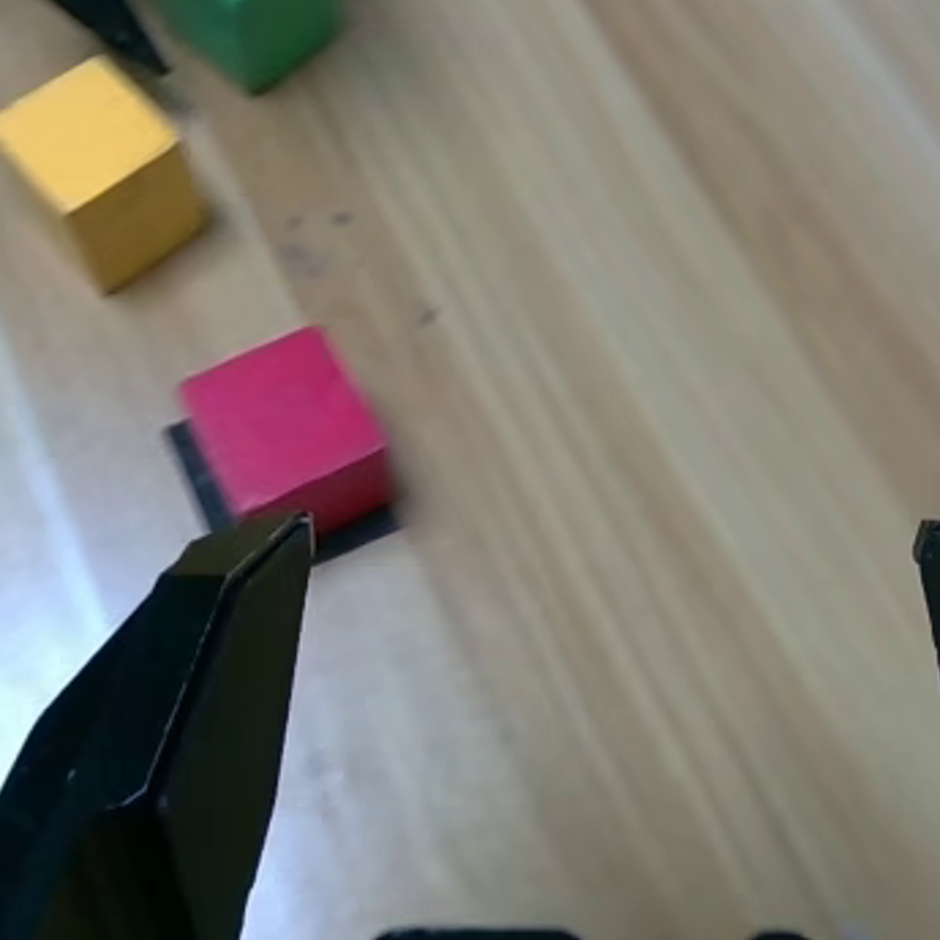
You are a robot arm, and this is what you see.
Set the gripper width for the small matte red cube: how wide is it, in inches?

1.6 inches.

Checking: how far is the yellow block at pixel column 94, row 148 from the small matte red cube at pixel column 287, row 434, in inches?

4.0 inches.

